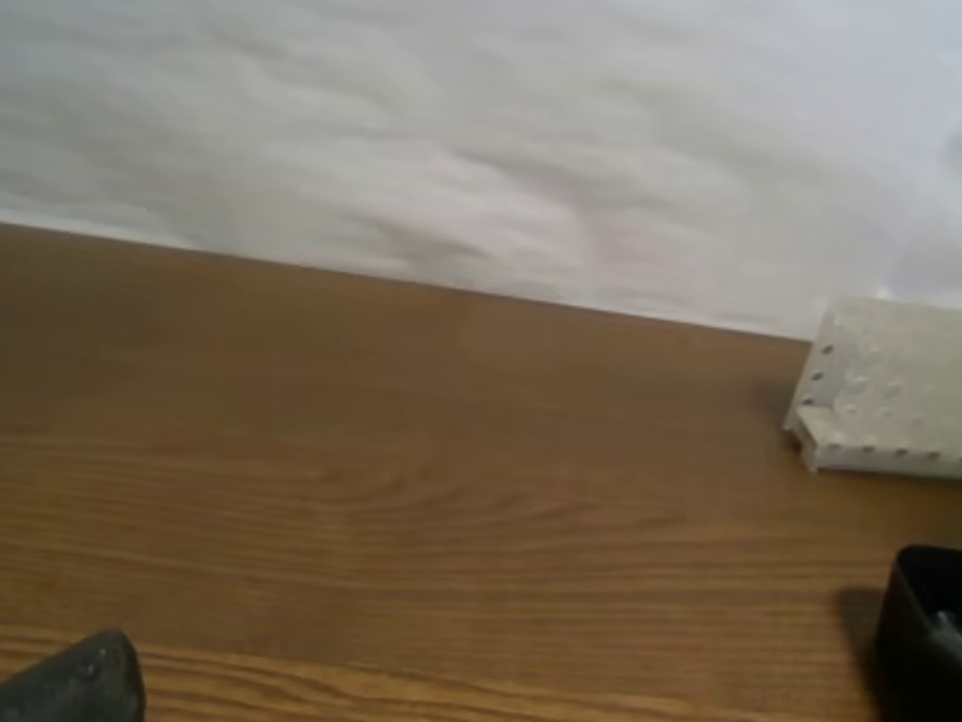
Input: I need to know whether the white perforated rack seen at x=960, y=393 is less than 30 cm from the hand's fingertips. Answer yes or no.
Output: No.
